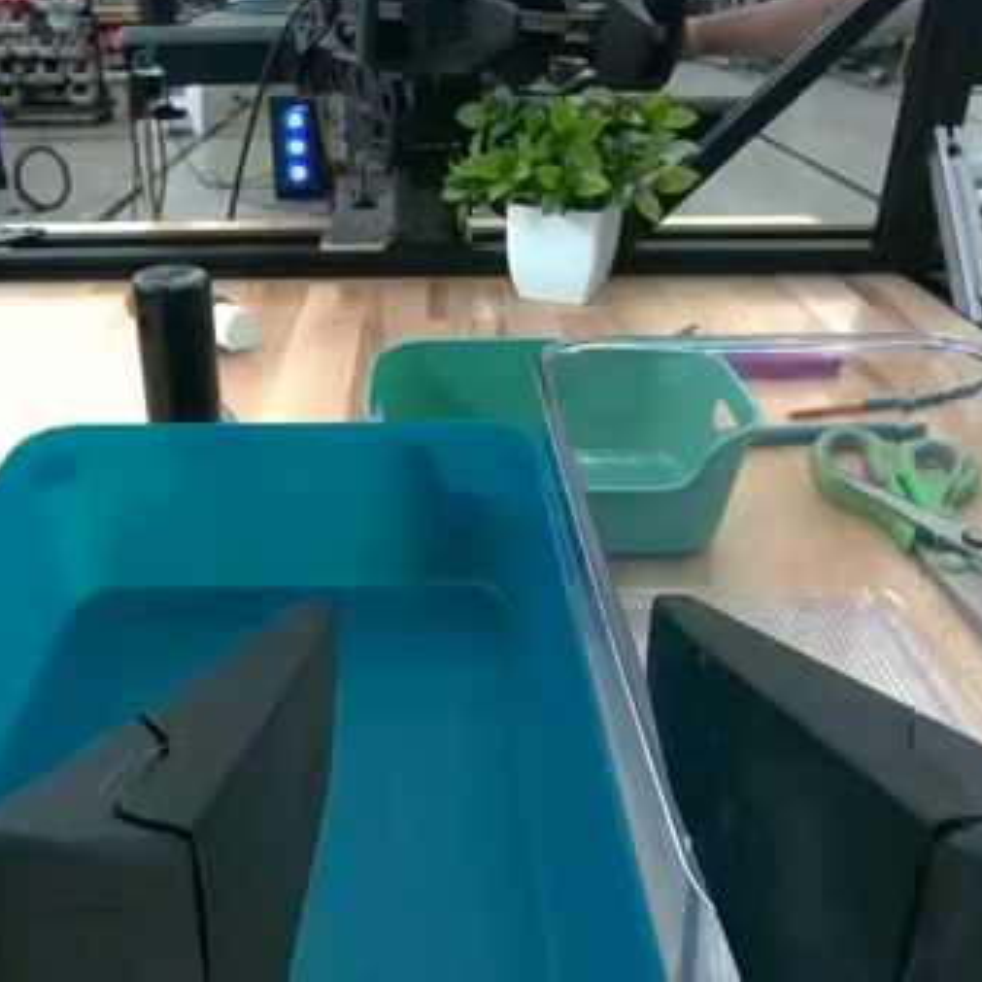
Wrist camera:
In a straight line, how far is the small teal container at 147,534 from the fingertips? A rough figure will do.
27 centimeters.
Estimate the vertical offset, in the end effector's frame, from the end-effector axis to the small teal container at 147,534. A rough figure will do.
9 centimeters down.
